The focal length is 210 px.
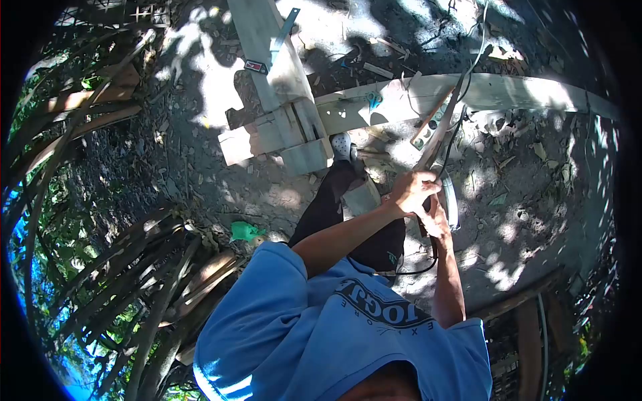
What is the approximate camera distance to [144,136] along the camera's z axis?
1.432 meters

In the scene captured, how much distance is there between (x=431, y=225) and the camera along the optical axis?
42.1 cm

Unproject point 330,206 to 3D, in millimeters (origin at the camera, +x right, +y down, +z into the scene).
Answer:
(45, 26, 701)

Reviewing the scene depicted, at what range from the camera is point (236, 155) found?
0.993 m

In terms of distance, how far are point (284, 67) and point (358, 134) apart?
2.002 ft

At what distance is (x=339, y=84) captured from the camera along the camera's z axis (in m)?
1.013

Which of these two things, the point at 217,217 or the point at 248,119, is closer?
the point at 248,119

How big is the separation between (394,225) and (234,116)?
1185 millimetres

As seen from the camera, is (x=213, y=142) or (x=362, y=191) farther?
(x=213, y=142)

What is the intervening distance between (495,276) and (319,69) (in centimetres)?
212.5

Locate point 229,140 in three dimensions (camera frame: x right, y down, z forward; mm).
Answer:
(-447, -297, 951)

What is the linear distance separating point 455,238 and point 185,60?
2.420 metres

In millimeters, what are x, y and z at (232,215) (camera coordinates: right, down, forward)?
(-699, 138, 1599)

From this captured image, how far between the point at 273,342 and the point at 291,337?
0.021m

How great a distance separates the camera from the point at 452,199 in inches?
18.15

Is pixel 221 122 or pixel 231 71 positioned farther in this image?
pixel 221 122

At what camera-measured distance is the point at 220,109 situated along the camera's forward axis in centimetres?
122.5

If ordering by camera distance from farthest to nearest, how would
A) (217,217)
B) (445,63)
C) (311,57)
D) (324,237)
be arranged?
(217,217), (311,57), (445,63), (324,237)

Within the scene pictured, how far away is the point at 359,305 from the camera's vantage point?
296mm

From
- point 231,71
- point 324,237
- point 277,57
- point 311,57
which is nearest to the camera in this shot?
point 324,237

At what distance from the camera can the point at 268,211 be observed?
1484 mm

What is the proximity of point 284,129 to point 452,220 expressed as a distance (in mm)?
696

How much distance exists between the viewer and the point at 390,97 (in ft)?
2.324
